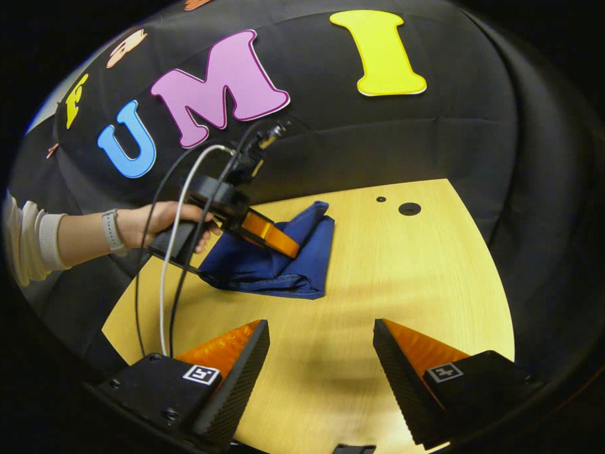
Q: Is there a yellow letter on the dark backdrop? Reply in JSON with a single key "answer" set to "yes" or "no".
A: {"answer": "yes"}
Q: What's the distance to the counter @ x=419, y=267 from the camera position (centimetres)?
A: 33.0 cm
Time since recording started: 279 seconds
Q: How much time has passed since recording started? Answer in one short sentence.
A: 279 seconds have passed since recording started.
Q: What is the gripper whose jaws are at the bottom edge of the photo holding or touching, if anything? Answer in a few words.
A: Nothing, its jaws are empty
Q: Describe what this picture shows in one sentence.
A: A person's hand holds a black and orange gripper against folded dark blue fabric on a light wooden table, with another gripper's open jaws in the foreground and colorful letters on a black backdrop behind.
